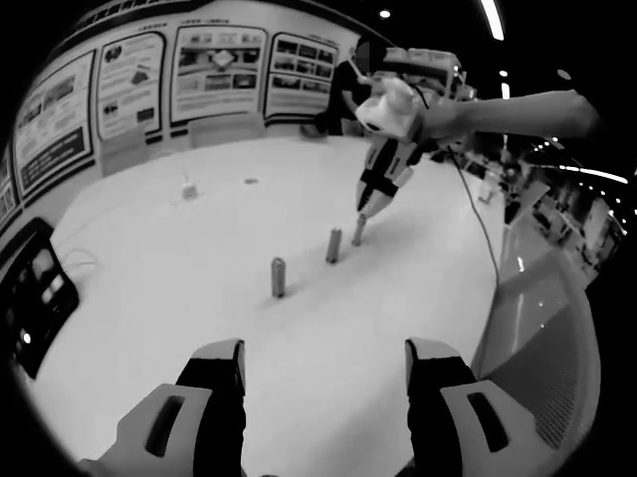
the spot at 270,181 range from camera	53.4 cm
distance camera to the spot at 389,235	39.8 cm
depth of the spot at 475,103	20.2 cm
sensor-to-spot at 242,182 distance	51.3 cm
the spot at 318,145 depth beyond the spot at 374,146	70.1 cm
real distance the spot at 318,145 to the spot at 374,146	78.9 cm
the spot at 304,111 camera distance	224.5 cm
